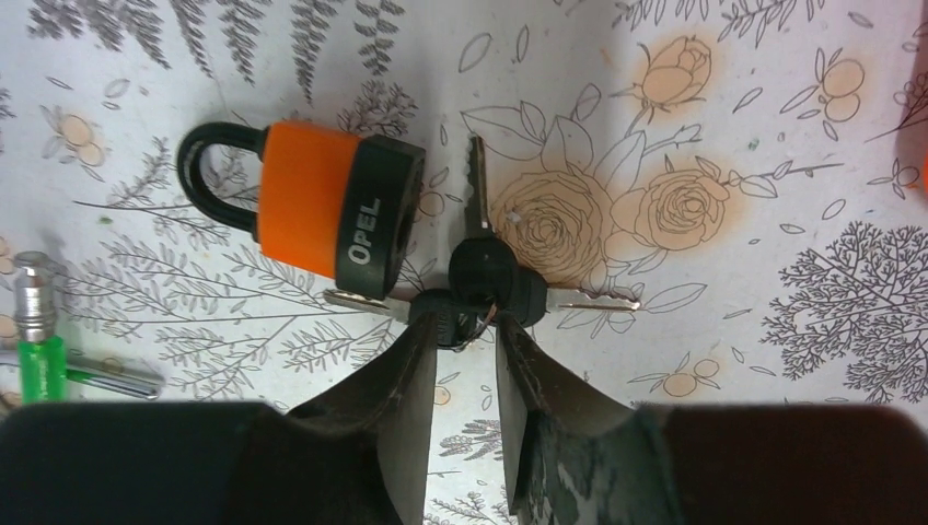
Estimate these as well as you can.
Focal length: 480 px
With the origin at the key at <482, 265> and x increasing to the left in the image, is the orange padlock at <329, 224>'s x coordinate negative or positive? positive
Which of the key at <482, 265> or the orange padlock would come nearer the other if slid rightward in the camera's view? the orange padlock
